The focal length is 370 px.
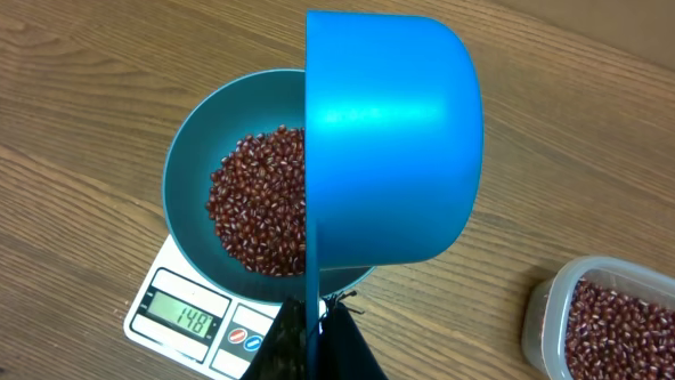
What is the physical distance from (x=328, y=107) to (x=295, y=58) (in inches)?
13.11

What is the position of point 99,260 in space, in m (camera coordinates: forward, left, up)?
(0.318, 0.211, -0.063)

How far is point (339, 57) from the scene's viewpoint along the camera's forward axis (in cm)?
9.3

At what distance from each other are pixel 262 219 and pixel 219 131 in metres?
0.078

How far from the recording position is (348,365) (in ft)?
0.202

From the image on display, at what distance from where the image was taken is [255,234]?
288mm

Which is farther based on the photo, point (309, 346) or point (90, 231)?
point (90, 231)

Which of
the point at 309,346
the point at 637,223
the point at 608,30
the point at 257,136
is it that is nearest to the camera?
the point at 309,346

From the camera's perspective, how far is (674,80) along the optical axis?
44.0cm

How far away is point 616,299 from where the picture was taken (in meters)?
0.330

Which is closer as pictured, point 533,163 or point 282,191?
point 282,191

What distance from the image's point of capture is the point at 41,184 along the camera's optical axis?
0.329 m

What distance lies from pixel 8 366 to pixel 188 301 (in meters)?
0.153

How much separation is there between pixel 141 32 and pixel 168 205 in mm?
249

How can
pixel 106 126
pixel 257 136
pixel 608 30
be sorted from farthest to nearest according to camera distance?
pixel 608 30, pixel 106 126, pixel 257 136

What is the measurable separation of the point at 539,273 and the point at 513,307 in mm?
44

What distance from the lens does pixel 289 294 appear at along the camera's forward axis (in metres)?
0.252

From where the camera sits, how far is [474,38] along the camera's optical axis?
426 mm

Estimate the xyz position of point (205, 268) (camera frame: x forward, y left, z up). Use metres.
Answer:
(0.238, 0.086, -0.051)

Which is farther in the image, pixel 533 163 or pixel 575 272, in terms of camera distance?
pixel 533 163

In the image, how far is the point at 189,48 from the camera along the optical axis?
1.259ft

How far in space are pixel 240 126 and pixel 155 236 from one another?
0.426 ft

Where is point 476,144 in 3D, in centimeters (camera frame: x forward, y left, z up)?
(9.6, -3.5, 1.2)
